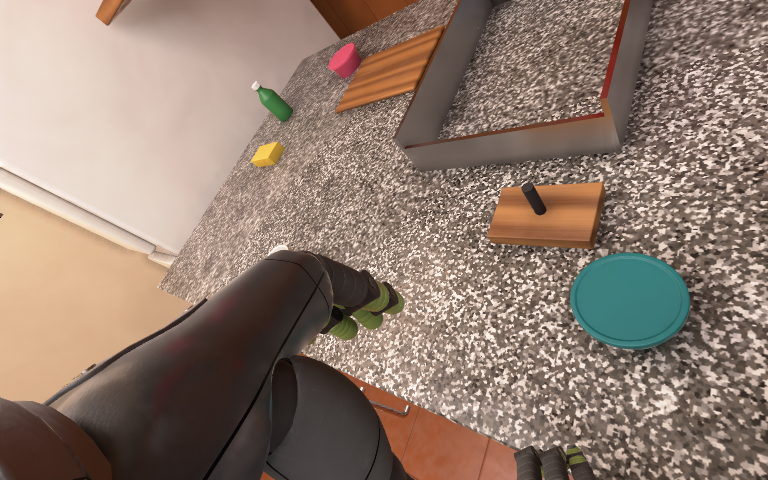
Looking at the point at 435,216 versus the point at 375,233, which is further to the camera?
the point at 375,233

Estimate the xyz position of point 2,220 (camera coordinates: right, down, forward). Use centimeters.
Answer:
(-140.3, -7.2, 137.7)

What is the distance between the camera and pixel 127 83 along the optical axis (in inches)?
51.84

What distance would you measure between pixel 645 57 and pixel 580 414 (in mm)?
537

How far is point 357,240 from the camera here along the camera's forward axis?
77.5 cm

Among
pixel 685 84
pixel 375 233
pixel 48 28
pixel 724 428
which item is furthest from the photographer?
pixel 48 28

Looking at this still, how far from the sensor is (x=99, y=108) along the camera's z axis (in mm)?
1264

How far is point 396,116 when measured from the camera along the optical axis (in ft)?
3.085

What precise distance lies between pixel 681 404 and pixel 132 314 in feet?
6.397

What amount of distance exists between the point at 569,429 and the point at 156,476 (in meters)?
0.434

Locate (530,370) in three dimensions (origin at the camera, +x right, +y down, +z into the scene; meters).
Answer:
(0.174, 0.155, 0.444)

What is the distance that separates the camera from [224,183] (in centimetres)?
147.9

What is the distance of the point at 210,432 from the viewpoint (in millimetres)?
69

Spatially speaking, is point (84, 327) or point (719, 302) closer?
point (719, 302)

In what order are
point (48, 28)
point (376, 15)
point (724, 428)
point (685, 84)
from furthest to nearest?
point (376, 15)
point (48, 28)
point (685, 84)
point (724, 428)

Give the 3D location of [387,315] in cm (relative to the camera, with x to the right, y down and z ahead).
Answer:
(0.6, 12.5, 62.2)

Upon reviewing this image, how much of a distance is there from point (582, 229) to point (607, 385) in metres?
0.185

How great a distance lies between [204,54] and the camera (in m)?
1.495

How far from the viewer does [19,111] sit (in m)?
1.126

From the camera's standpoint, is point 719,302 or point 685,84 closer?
point 719,302

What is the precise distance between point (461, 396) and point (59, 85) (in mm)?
1502

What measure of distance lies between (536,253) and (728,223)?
200 millimetres

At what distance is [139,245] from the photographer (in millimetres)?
1391
